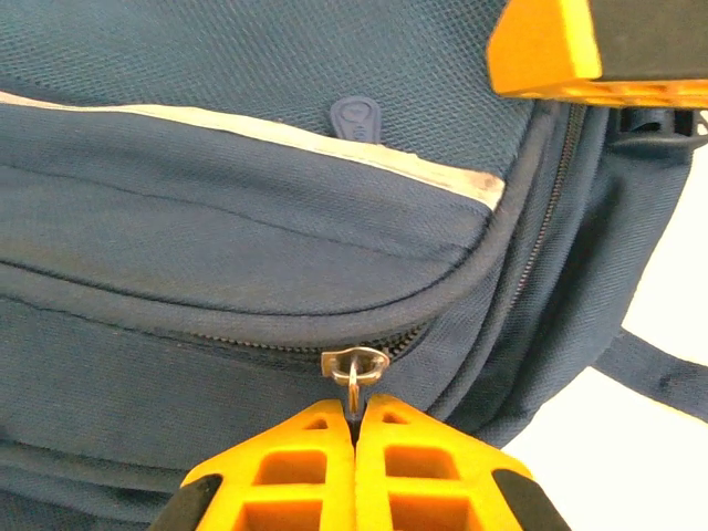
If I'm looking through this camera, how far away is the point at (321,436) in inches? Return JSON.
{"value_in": 3}
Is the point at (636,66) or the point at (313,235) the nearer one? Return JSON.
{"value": "point at (636,66)"}
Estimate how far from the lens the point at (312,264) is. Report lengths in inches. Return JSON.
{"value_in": 4}
